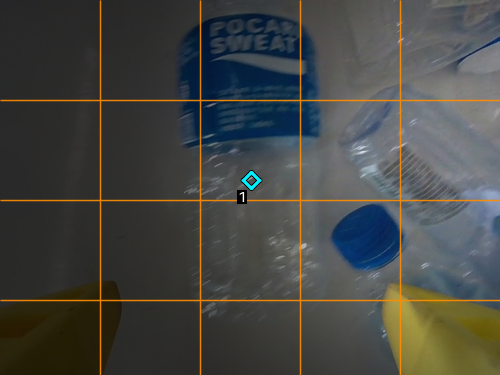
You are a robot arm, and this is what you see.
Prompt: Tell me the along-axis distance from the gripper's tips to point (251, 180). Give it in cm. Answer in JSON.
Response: {"estimate_cm": 8.6}

